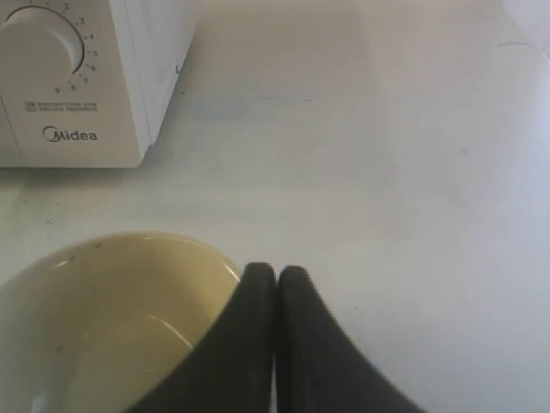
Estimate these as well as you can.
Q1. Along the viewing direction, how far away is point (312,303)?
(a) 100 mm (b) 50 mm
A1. a

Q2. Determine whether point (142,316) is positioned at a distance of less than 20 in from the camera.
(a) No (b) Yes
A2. b

